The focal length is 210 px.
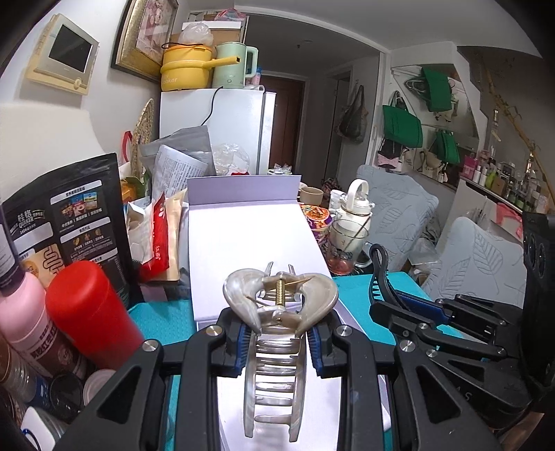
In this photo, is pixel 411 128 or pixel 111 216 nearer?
pixel 111 216

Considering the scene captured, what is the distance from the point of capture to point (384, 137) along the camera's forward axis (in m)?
1.561

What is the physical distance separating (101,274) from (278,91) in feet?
12.777

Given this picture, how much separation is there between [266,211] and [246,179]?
73 millimetres

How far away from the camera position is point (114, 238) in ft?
0.815

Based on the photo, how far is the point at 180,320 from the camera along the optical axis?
1.001 feet

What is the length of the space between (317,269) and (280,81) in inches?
150.51

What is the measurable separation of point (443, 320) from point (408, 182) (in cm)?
77.6

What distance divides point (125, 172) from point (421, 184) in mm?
2533

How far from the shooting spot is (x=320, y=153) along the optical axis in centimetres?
309.3

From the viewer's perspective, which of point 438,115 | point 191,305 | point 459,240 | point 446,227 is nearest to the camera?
point 191,305

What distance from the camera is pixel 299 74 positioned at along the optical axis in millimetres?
2920

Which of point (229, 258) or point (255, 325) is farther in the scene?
point (229, 258)

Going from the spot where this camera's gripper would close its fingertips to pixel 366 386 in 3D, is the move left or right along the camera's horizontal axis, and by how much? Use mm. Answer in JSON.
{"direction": "right", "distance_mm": 27}

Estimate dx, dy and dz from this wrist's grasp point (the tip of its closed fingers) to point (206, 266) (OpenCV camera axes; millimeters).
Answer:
(-105, 14, 180)

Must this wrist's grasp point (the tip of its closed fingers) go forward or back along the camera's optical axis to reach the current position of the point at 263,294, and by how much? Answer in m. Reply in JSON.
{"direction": "back", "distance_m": 0.026}

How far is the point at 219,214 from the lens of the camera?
0.380 m

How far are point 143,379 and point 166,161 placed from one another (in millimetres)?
481

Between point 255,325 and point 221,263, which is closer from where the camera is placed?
point 255,325

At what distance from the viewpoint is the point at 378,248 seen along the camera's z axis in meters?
0.191

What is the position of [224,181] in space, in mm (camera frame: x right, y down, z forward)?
(-95, -98, 378)

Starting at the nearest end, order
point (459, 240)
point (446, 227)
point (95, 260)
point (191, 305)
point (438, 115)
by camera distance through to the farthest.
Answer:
point (95, 260) < point (191, 305) < point (459, 240) < point (446, 227) < point (438, 115)

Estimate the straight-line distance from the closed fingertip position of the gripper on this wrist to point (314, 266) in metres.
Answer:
0.230

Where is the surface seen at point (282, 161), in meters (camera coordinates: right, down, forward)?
(0.118, -1.364, 3.785)

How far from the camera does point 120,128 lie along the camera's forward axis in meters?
0.515

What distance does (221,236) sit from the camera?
0.351m

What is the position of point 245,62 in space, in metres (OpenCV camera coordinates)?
(-0.142, -0.785, 0.730)
